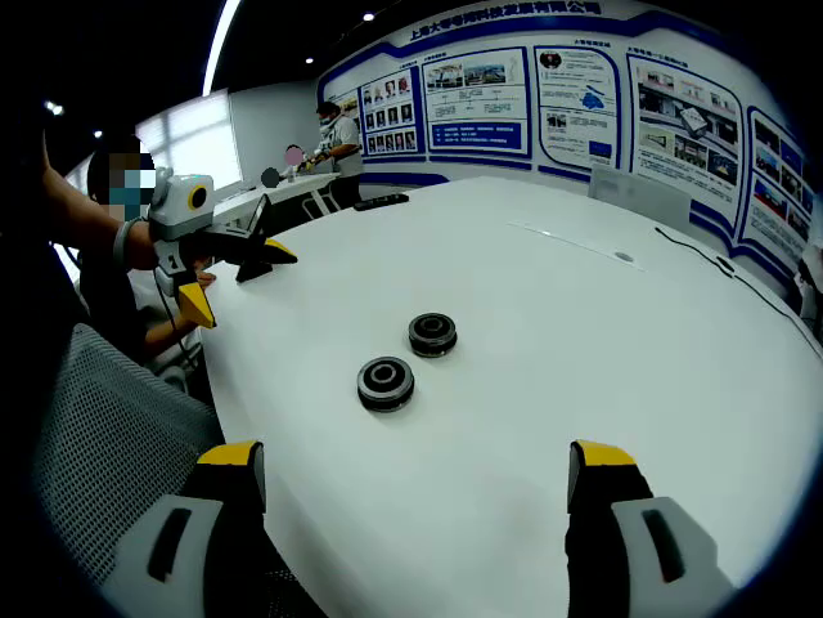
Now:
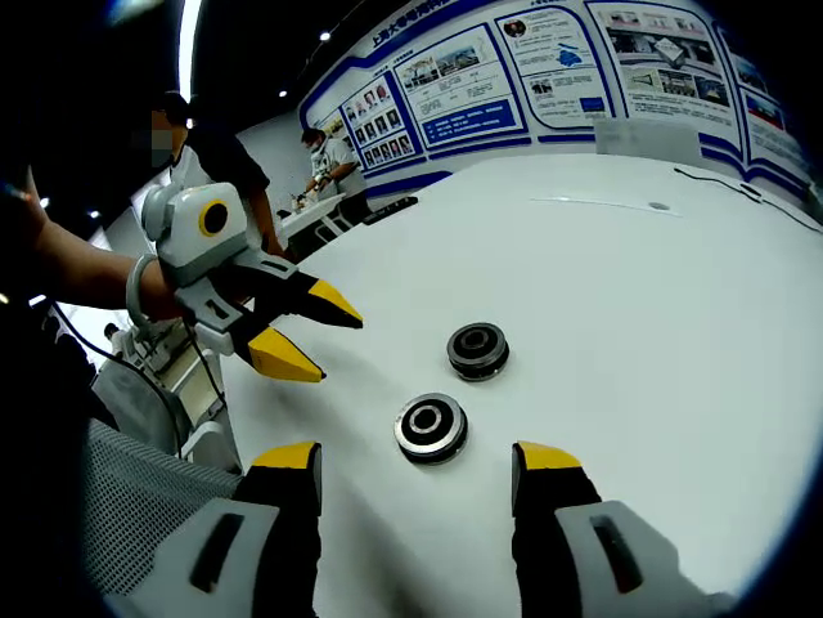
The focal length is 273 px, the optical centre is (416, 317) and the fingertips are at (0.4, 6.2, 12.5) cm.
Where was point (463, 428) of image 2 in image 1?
[410, 387]
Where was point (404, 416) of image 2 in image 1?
[367, 368]
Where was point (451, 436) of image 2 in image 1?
[400, 390]
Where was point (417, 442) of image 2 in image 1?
[373, 389]
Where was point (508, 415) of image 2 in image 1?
[452, 386]
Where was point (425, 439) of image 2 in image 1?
[379, 388]
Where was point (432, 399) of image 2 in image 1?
[391, 361]
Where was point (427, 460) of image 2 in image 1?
[378, 405]
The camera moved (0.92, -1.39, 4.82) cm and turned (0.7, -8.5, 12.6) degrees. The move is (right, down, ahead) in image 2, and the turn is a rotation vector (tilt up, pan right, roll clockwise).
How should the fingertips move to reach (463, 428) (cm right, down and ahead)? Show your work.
Same point in image 1: (410, 387)
Lens distortion: too large to triangulate
Estimated depth ≈ 14.3 cm
Right of the camera ≈ 2.6 cm
Down from the camera ≈ 6.2 cm
From the fingertips = (right, down, depth) − fingertips = (2.6, 6.2, 14.3) − (0.4, 6.2, 12.5) = (2.2, 0.0, 1.8) cm
Would the fingertips close on that exact spot? no
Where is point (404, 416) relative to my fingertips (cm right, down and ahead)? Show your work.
Same point in image 1: (367, 368)
Lens distortion: small
Without the rotation = (367, 368) rotated by (-0.7, 8.5, -12.6) degrees = (420, 376)
Parallax in y = 376 − 416 = -40 px
Pixels from centre = 376 − 317 = 59 px
Depth = (focal length × move down − pixels from centre × move ahead) / parallax = (273 × (-1.39) − 59 × 4.82) / (-40) = (-379.47 − 284.38) / (-40) = -663.85 / (-40) = 16.6 cm
Right of the camera ≈ -0.8 cm
Down from the camera ≈ 6.3 cm
From the fingertips = (right, down, depth) − fingertips = (-0.8, 6.3, 16.6) − (0.4, 6.2, 12.5) = (-1.2, 0.1, 4.1) cm
Would the fingertips close on that exact spot? no
